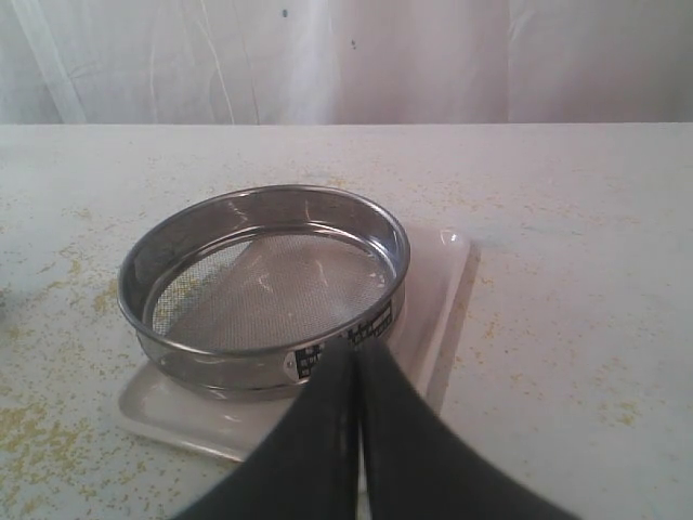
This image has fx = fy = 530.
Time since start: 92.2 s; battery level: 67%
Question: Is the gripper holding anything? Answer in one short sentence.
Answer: The gripper doesn't appear to be holding anything.

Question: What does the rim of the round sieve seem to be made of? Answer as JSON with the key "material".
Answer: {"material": "metal"}

Question: Distance, the sieve at [260, 365] to the spot at pixel [108, 262]? Report lengths in centimetres.
Answer: 26.8 centimeters

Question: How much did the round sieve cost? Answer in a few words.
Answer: Can't tell from the photo.

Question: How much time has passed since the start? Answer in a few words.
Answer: 92.2 s

